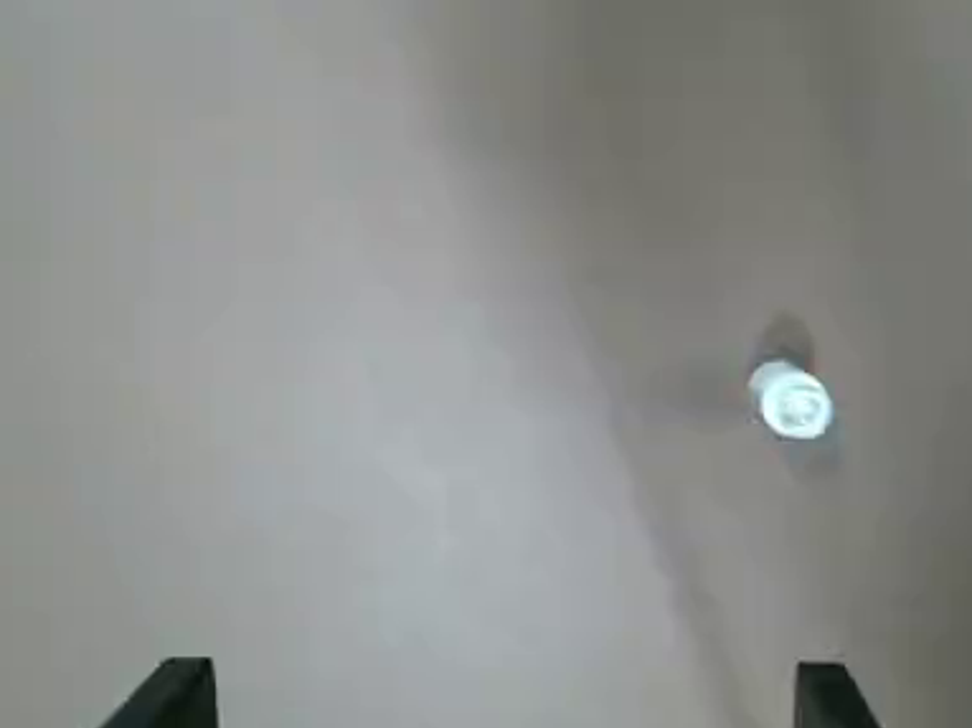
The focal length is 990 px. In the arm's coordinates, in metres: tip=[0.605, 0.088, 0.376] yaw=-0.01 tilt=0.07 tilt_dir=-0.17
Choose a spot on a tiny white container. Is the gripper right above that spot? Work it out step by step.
Tiny white container: at (793, 404)
Spot straight below the gripper: (514, 354)
Offset right in the image ~ 0.138 m
Offset up in the image ~ -0.021 m
Image right, in the arm's axes = (cos(yaw), sin(yaw)) = (cos(-0.01), sin(-0.01)) = (1.000, -0.010)
Image up, in the arm's axes = (-sin(yaw), cos(yaw)) = (0.010, 1.000)
Move = offset right * image right + offset up * image up = 0.138 * (1.000, -0.010) + (-0.021) * (0.010, 1.000) = (0.138, -0.022) m
New position = tip + move = (0.605, 0.088) + (0.138, -0.022) = (0.743, 0.066) m
Distance to move = sqrt(0.138**2 + (-0.022)**2) = 0.140 m
Lined up (within 0.02 m)? 0.140 >= 0.02, so no
